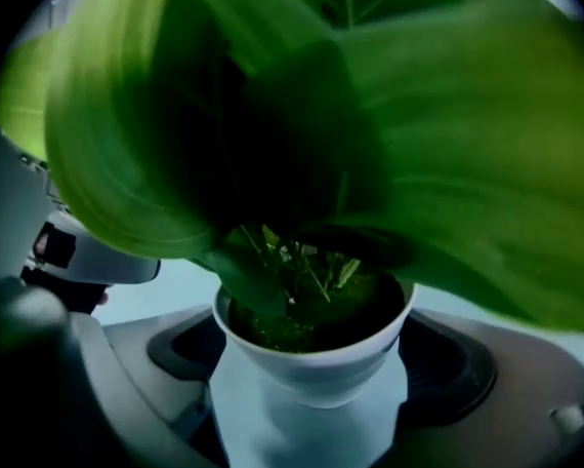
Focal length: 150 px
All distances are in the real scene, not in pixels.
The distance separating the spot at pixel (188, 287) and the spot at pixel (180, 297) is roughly 0.035 m.
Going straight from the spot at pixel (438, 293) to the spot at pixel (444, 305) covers 0.024 m.
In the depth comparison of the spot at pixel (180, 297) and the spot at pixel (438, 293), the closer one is the spot at pixel (438, 293).
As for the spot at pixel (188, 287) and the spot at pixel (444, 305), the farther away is the spot at pixel (188, 287).
